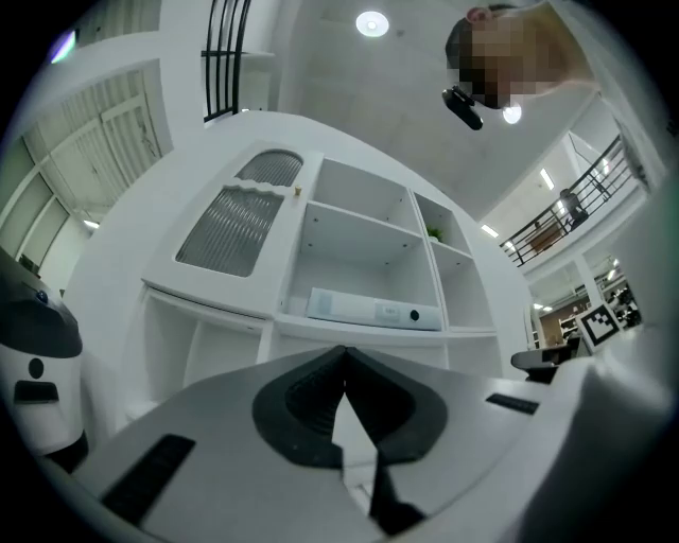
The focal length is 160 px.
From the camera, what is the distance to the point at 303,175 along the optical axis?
0.449 meters

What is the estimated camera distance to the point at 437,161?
2675 millimetres

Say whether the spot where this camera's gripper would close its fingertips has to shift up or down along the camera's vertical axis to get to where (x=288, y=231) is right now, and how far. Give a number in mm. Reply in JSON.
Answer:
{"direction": "up", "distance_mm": 136}

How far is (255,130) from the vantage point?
108.1 cm

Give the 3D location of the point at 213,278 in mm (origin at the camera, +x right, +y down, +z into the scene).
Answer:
(-227, 15, 242)

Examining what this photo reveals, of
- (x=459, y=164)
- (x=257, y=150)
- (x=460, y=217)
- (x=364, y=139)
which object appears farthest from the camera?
(x=364, y=139)

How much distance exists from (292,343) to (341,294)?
266 millimetres

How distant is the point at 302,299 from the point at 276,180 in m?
0.381

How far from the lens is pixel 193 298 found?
0.221 metres

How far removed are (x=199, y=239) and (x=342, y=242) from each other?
1.336 ft

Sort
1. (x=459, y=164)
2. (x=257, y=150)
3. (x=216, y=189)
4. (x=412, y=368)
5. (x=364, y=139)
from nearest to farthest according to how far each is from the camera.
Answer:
(x=412, y=368) < (x=216, y=189) < (x=257, y=150) < (x=459, y=164) < (x=364, y=139)

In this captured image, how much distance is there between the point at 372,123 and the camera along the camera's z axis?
2.711 meters

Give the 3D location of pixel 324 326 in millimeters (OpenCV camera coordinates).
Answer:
(-31, 102, 278)

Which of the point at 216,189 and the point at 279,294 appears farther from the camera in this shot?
the point at 216,189

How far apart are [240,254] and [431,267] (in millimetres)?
490

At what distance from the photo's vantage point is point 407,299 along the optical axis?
1.657ft

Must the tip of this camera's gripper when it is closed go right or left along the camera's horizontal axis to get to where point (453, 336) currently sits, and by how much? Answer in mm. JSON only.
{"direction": "right", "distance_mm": 280}

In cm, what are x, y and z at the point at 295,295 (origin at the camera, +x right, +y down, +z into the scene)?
(-15.4, 8.6, 52.1)

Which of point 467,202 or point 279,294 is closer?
point 279,294

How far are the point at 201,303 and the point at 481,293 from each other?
2.691 feet

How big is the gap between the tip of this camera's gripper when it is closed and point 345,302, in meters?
0.194

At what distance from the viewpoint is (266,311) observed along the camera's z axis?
247 millimetres

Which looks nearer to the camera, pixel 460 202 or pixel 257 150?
pixel 257 150

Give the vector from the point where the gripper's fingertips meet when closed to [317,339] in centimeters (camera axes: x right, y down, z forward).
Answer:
(-8.1, 16.3, 35.6)

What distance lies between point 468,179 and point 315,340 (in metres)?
4.346

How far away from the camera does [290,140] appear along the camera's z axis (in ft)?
3.613

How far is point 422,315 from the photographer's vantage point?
0.338m
